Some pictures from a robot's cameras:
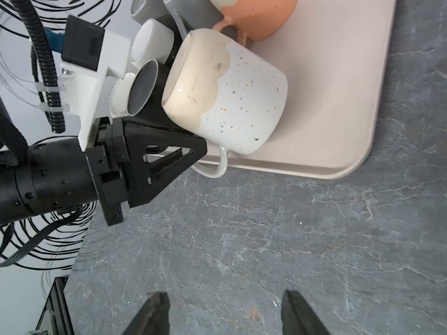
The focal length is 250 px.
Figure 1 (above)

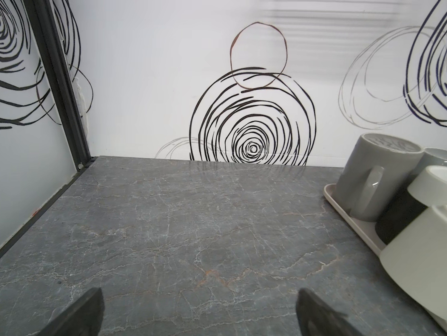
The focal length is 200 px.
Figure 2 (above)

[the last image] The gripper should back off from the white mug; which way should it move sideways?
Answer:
Left.
